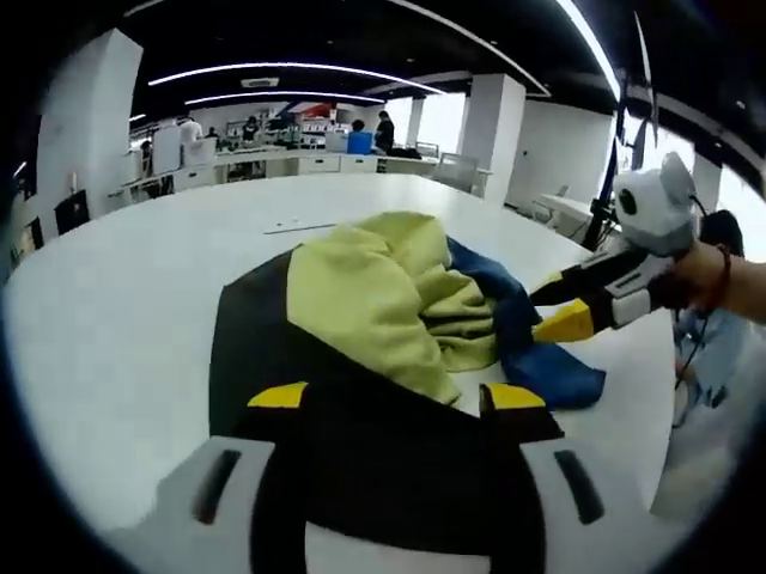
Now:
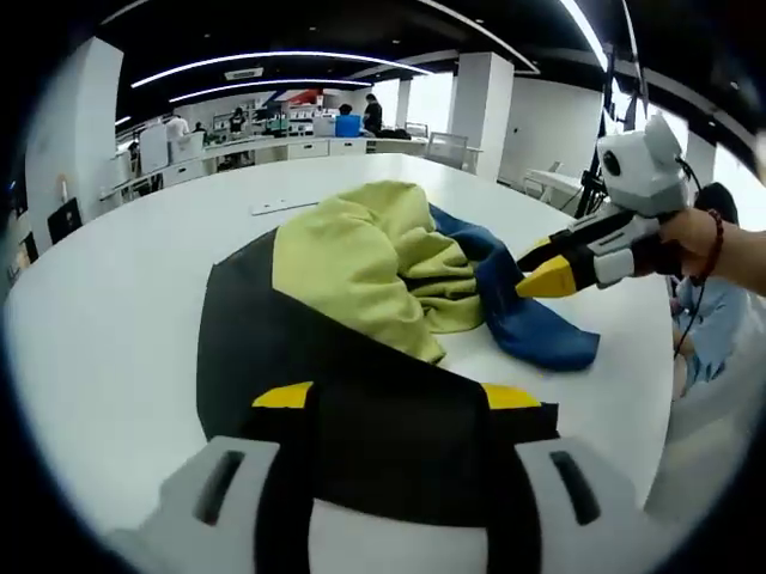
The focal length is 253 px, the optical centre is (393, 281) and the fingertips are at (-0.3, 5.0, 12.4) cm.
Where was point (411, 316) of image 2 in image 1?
[430, 359]
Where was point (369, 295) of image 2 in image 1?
[388, 336]
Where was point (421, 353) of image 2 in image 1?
[439, 394]
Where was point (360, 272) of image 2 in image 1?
[379, 310]
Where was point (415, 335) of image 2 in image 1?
[433, 377]
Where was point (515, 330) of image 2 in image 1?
[528, 370]
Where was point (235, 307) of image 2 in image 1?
[248, 333]
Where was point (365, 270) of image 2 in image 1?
[384, 309]
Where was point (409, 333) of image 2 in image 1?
[428, 375]
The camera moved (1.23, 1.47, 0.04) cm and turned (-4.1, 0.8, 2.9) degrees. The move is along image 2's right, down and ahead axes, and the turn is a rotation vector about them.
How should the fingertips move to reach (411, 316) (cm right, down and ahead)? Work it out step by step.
Same point in image 1: (430, 359)
Lens distortion: too large to triangulate
Depth ≈ 16.3 cm
Right of the camera = (x − centre x) × depth / focal length = (411 − 393) × 16.3 / 253 = 1.2 cm
Down from the camera = (y − centre y) × depth / focal length = (316 − 281) × 16.3 / 253 = 2.3 cm
From the fingertips = (right, down, depth) − fingertips = (1.2, 2.3, 16.3) − (-0.3, 5.0, 12.4) = (1.5, -2.7, 3.9) cm
Would the fingertips close on that exact spot? no
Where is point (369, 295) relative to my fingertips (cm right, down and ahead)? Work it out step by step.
Same point in image 1: (388, 336)
Lens distortion: small
Corrected for the turn = (388, 336) rotated by (4.1, -0.8, -2.9) degrees = (387, 318)
Disparity in y = 318 − 295 = 23 px
Pixels from centre = 318 − 281 = 37 px
Depth = (focal length × move down − pixels from centre × move ahead) / disparity = (253 × 1.47 − 37 × 0.04) / 23 = (371.91 − 1.48) / 23 = 370.43 / 23 = 16.1 cm
Right of the camera = (x − centre x) × depth / focal length = (369 − 393) × 16.1 / 253 = -1.5 cm
Down from the camera = (y − centre y) × depth / focal length = (295 − 281) × 16.1 / 253 = 0.9 cm
From the fingertips = (right, down, depth) − fingertips = (-1.5, 0.9, 16.1) − (-0.3, 5.0, 12.4) = (-1.2, -4.1, 3.7) cm
Would the fingertips close on that exact spot? no
